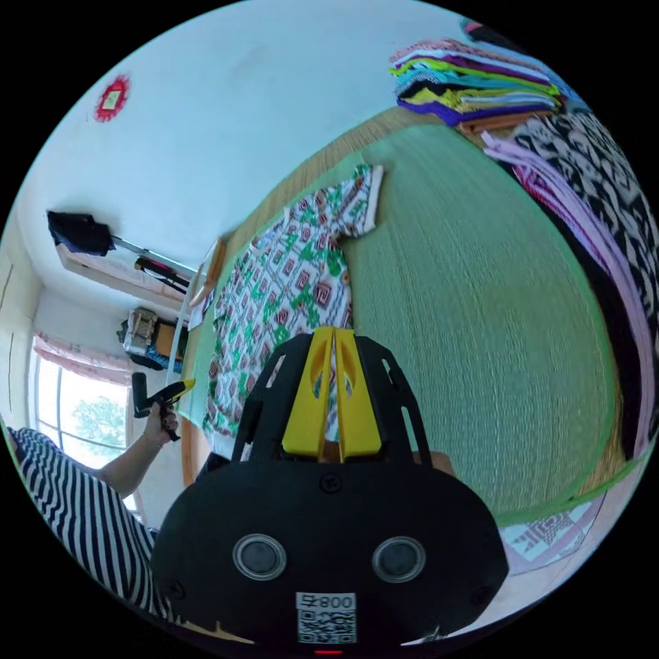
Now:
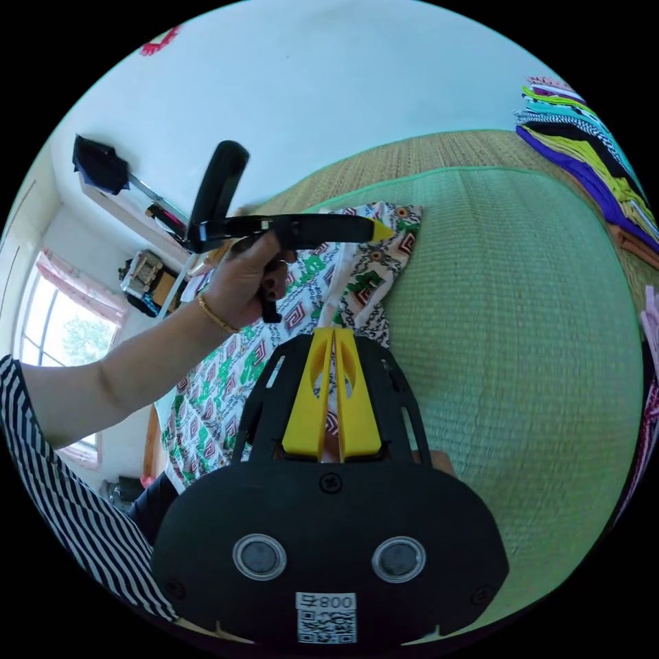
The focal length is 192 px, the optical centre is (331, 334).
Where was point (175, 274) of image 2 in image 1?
[172, 323]
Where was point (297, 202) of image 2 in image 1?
[267, 213]
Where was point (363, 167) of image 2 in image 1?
[305, 173]
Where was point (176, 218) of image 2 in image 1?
[164, 265]
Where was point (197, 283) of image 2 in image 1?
[201, 307]
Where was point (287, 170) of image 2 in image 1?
[250, 194]
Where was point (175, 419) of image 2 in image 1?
[215, 401]
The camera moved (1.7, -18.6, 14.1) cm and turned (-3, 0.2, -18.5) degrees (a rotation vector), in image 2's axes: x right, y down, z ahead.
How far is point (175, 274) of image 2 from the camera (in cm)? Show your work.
Match in image 1: (172, 323)
Lens distortion: too large to triangulate
Depth: about 212.2 cm
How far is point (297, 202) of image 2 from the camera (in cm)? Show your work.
Match in image 1: (267, 213)
Lens distortion: too large to triangulate
Depth: about 52.0 cm
